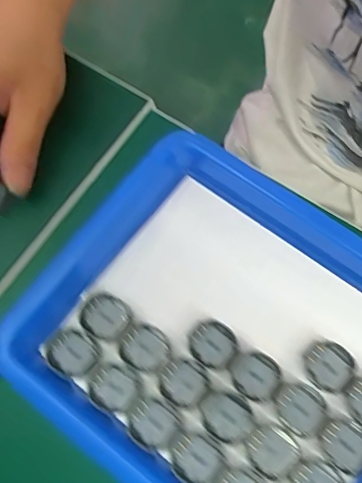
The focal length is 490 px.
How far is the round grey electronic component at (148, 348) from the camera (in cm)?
27.3
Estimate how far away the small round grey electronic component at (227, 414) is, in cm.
26.0
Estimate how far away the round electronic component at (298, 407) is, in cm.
26.0
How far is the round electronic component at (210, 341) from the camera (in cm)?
27.0
